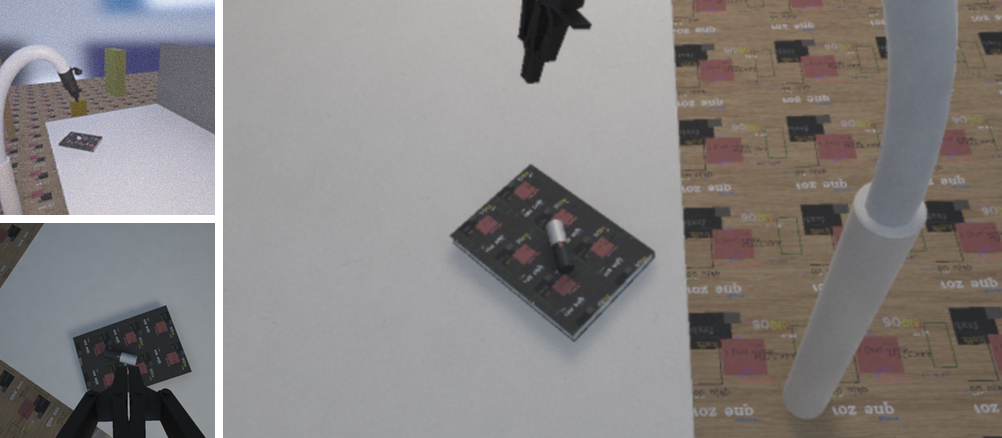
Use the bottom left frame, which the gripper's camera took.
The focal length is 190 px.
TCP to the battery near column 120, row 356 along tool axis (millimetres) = 228
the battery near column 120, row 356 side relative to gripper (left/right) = left
